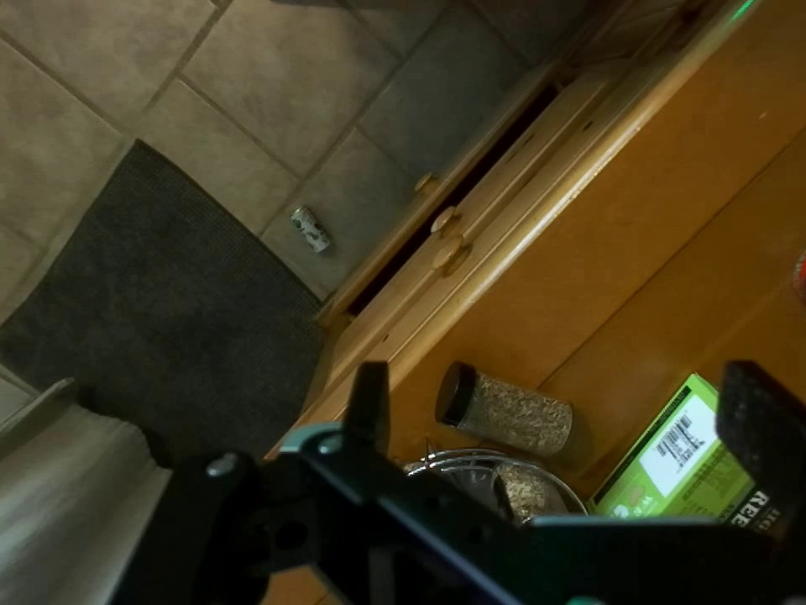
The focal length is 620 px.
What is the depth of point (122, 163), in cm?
126.3
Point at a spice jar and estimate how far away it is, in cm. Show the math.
Pixel: (501, 412)
Opposite edges: (493, 440), (514, 385)
Span in the image = √((514 - 493)² + (440 - 385)²) = 59 px
Real span ≈ 4.1 cm
Distance = focal length · real span / span in the image = 620 · 4.1 / 59 = 43.1 cm
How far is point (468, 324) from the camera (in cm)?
43.5
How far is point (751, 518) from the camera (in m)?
0.425
